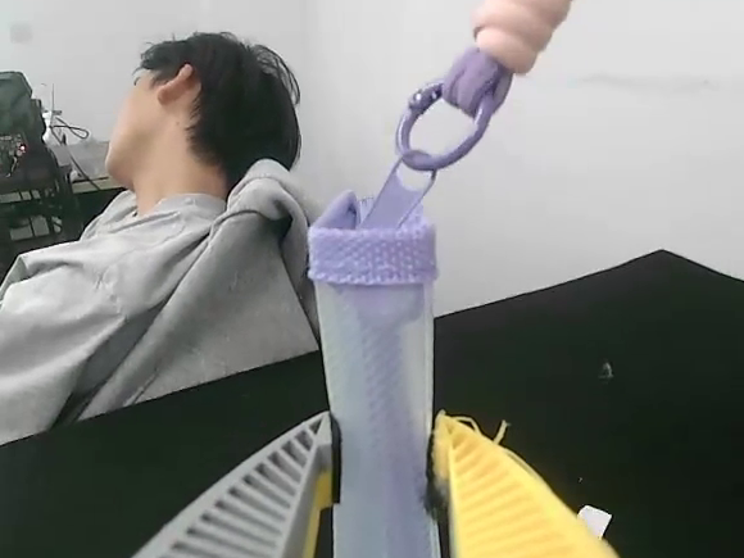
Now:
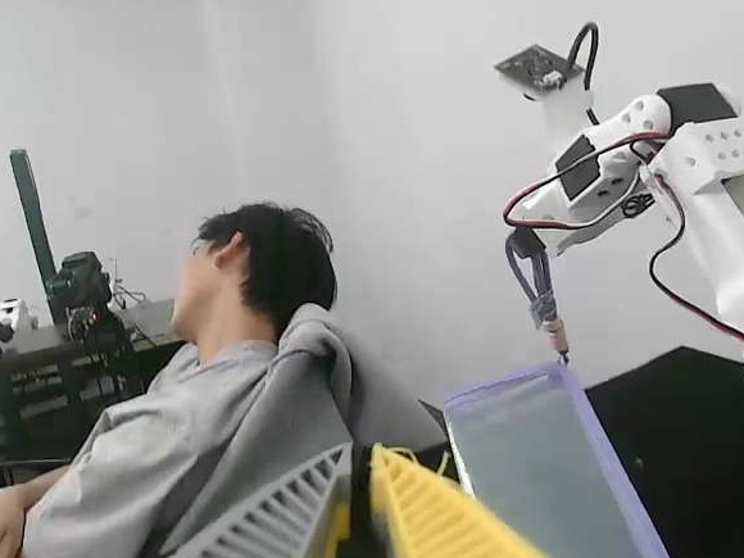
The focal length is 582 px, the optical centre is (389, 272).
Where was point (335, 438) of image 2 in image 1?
[284, 309]
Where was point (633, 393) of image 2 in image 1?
[610, 292]
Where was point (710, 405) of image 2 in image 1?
[691, 314]
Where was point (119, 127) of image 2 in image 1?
out of view
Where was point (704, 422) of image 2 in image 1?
[683, 332]
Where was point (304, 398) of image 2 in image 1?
[252, 264]
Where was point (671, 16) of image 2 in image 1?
out of view
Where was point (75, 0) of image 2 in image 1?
out of view
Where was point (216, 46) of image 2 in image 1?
out of view
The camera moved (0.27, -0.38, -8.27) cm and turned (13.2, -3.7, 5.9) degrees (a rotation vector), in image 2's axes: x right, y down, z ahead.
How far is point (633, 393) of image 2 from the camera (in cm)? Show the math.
In image 1: (610, 292)
Lens distortion: small
Without the rotation = (610, 292) rotated by (-13.2, 3.7, -5.9) degrees = (670, 405)
Disparity in x = 670 - 633 = 37 px
Pixels from centre = 670 - 389 = 281 px
Depth = (focal length × move right - pixels from centre × move ahead) / disparity = (582 × 0.27 - 281 × (-8.27)) / 37 = (157.14 - (-2323.87)) / 37 = 2481.01 / 37 = 67.1 cm
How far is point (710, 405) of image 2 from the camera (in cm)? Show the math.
In image 1: (691, 314)
Lens distortion: small
Without the rotation = (691, 314) rotated by (-13.2, 3.7, -5.9) degrees = (764, 421)
Disparity in x = 764 - 710 = 54 px
Pixels from centre = 764 - 389 = 375 px
Depth = (focal length × move right - pixels from centre × move ahead) / disparity = (582 × 0.27 - 375 × (-8.27)) / 54 = (157.14 - (-3101.25)) / 54 = 3258.39 / 54 = 60.3 cm
